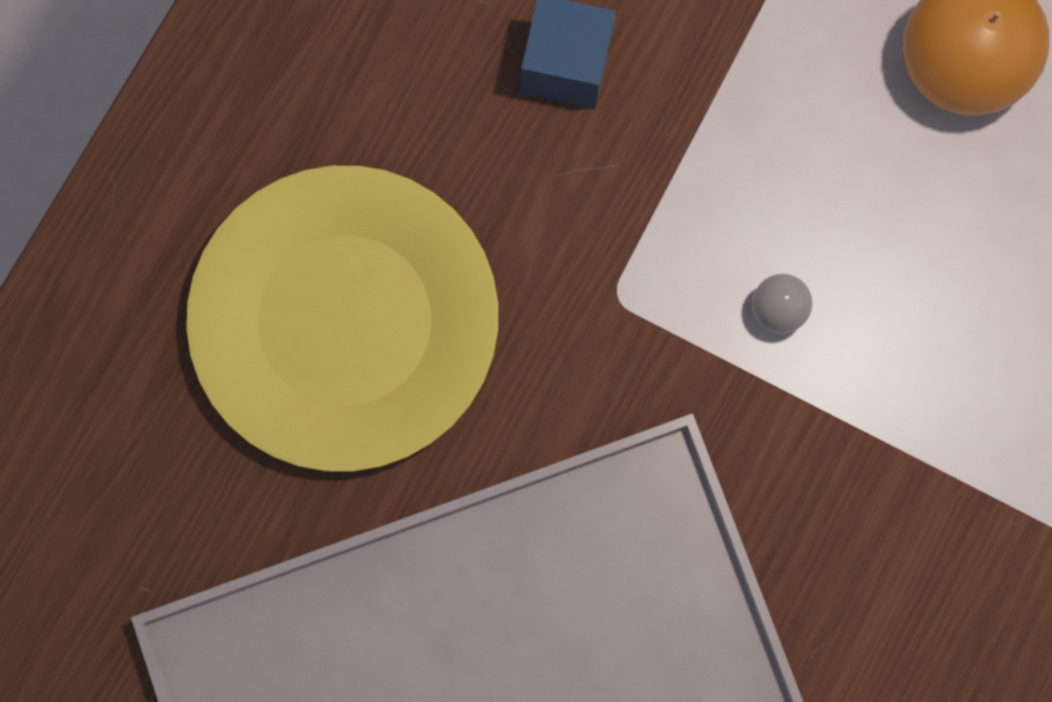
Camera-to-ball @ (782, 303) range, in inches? Somewhere near 37.1 inches.
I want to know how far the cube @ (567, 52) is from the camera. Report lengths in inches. The camera is 37.6 inches from the cube @ (567, 52).
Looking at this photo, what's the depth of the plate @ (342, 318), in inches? Its depth is about 38.1 inches.
